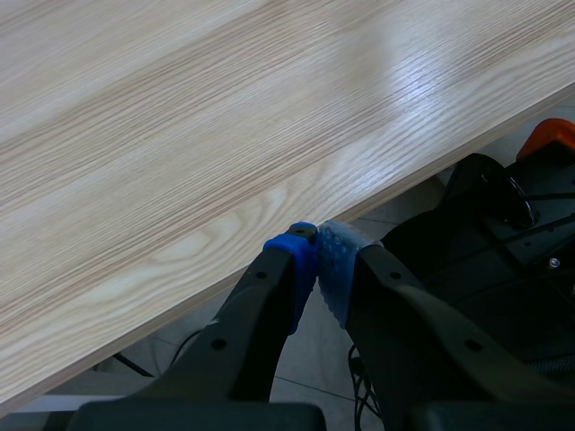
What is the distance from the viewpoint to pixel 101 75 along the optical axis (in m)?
0.294

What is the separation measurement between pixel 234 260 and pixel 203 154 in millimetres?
80

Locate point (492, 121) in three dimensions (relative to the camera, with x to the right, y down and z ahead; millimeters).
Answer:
(114, -57, 197)

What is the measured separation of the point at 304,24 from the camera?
0.267 metres

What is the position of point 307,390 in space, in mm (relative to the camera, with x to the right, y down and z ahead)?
(41, 405, 848)

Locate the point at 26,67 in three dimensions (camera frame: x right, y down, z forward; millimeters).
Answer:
(-244, -144, 323)

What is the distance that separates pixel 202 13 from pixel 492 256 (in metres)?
0.376

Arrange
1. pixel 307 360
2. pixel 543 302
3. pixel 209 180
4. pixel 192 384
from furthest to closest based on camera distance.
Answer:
pixel 307 360 → pixel 543 302 → pixel 209 180 → pixel 192 384

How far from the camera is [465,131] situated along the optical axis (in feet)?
0.651

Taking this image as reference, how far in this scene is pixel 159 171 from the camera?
23.4 centimetres

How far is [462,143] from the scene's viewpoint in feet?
0.643

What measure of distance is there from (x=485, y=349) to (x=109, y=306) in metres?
0.195

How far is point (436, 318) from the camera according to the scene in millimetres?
71

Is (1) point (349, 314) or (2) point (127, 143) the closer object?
(1) point (349, 314)

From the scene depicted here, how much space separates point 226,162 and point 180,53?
4.94 inches

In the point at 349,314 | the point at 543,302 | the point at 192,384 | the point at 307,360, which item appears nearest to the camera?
the point at 192,384

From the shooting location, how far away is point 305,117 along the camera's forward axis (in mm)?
227

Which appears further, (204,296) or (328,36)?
(328,36)

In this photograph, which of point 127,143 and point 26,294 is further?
point 127,143

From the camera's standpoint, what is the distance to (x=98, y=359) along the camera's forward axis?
19.5 centimetres

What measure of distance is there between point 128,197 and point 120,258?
0.043 metres

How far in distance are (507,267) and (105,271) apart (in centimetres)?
37.8

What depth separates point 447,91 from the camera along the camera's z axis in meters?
0.212
